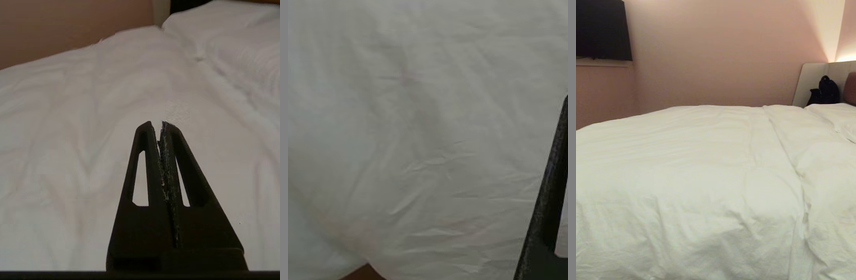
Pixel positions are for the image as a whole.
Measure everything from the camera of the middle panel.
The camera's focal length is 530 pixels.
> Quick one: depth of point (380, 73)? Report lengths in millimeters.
654 mm
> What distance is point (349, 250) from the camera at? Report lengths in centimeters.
75.6 cm
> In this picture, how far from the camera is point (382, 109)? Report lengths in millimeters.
658 mm
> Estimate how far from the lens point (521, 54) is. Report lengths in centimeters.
58.3 cm
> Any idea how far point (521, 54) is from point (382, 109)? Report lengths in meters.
0.180 m
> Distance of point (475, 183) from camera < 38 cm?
No
